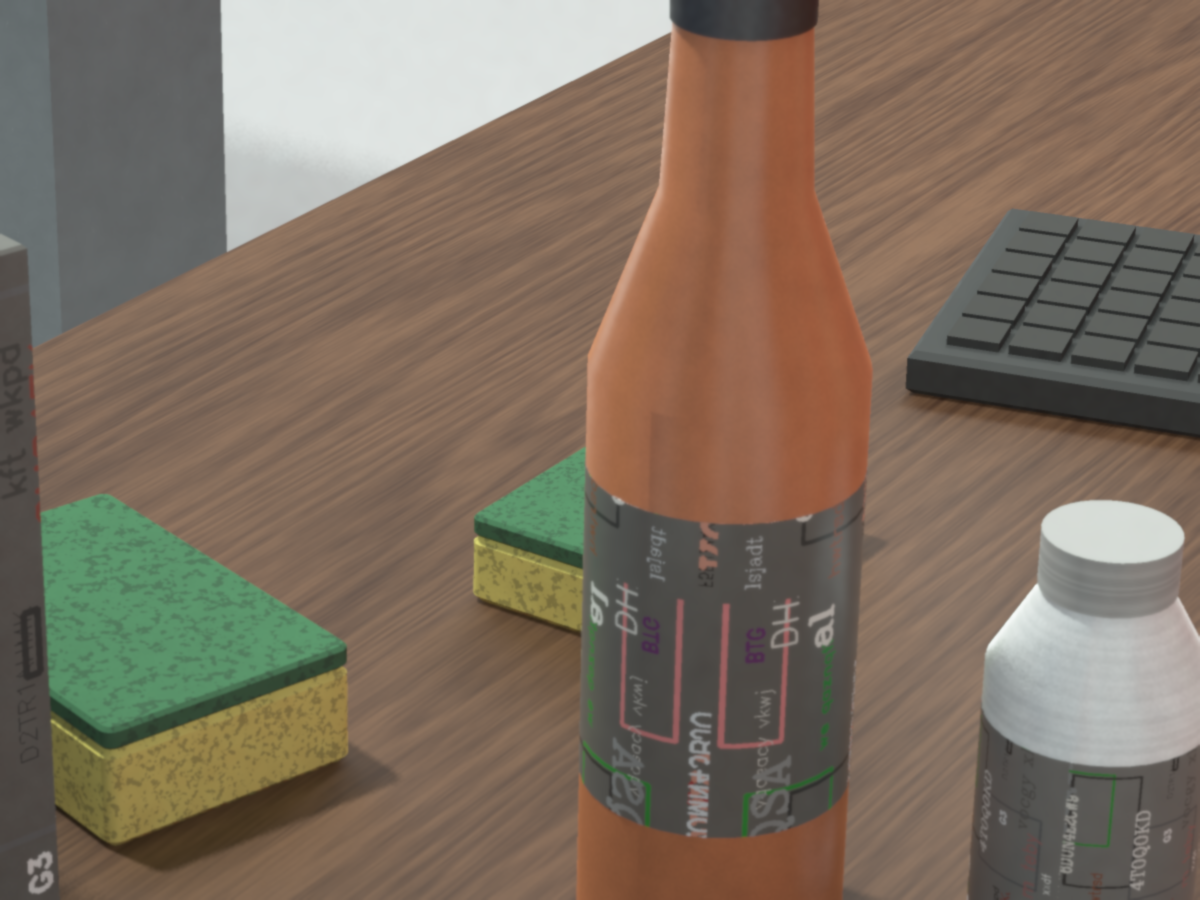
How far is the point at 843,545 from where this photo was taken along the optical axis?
758 mm

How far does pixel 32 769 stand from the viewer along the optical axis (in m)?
0.782

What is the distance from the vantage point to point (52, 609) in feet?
2.884

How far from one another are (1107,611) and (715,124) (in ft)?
0.437

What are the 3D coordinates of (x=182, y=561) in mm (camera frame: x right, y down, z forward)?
(-105, 28, 904)

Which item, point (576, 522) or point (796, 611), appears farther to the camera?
point (576, 522)

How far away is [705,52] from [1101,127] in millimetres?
607

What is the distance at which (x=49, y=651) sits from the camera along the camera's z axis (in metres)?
0.860

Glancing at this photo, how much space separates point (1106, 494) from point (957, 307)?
108 millimetres

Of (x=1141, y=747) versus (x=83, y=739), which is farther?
(x=83, y=739)

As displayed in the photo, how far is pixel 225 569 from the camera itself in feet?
2.954

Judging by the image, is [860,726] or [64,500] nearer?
[860,726]

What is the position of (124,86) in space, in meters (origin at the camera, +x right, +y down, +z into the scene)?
(-0.340, -0.260, 2.581)

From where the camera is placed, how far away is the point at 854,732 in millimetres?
898

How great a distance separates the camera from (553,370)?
1.096 m

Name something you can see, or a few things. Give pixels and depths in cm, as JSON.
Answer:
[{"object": "sponge", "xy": [174, 676], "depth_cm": 85.0}]

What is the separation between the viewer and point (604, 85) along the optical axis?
1.333 metres

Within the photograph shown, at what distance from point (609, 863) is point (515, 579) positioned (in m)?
0.168
